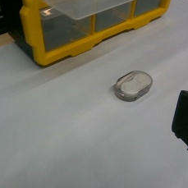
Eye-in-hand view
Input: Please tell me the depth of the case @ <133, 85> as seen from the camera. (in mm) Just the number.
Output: 274
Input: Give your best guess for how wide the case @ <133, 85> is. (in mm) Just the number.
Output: 44
